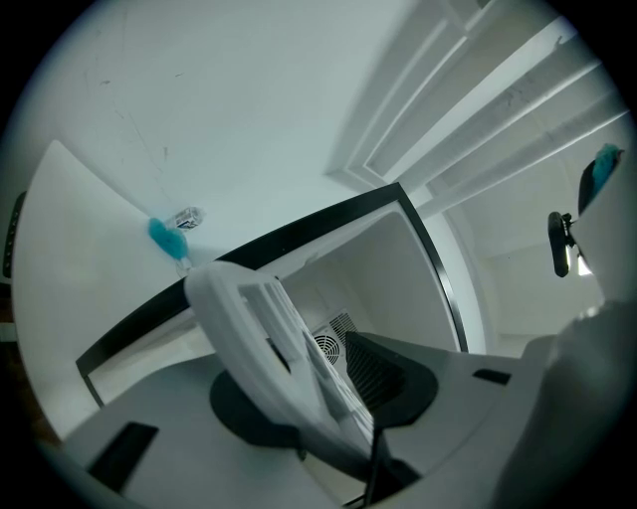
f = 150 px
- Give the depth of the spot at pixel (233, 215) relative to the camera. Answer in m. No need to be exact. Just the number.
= 0.59
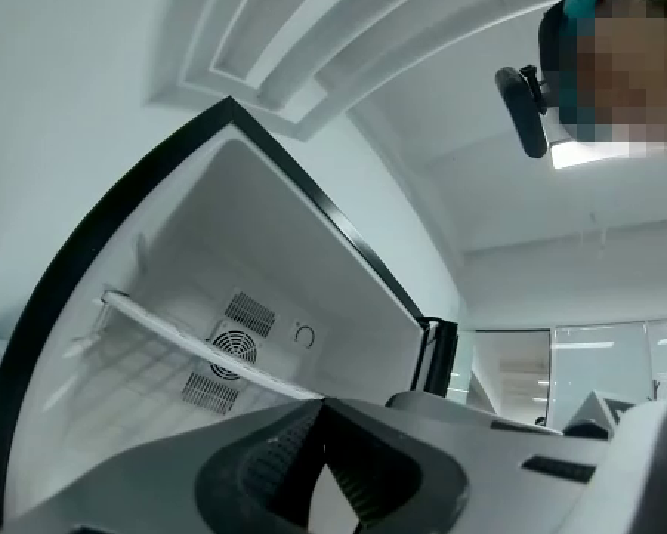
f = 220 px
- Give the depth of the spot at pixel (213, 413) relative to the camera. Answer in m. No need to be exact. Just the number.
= 0.28
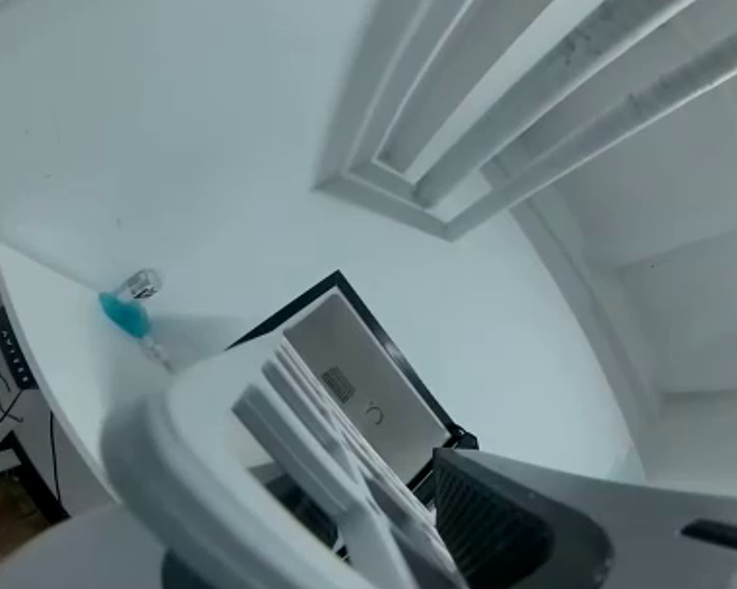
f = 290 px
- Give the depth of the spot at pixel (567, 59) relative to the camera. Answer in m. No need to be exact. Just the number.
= 0.55
